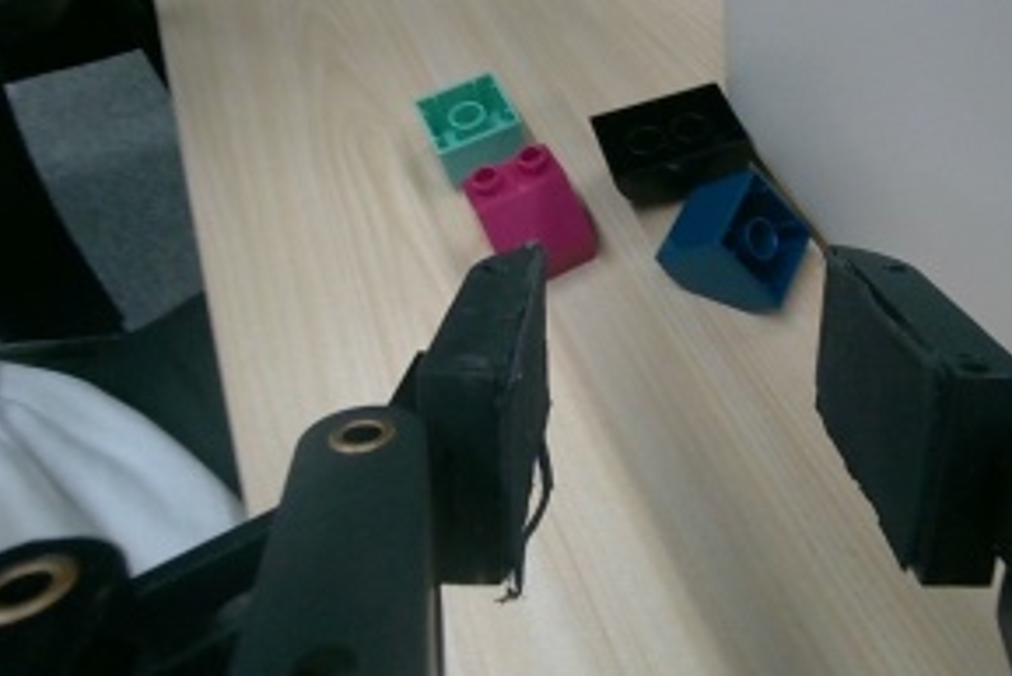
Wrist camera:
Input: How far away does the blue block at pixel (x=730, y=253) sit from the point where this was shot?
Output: About 22.1 cm
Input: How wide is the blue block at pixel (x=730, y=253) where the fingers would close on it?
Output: About 4.1 cm
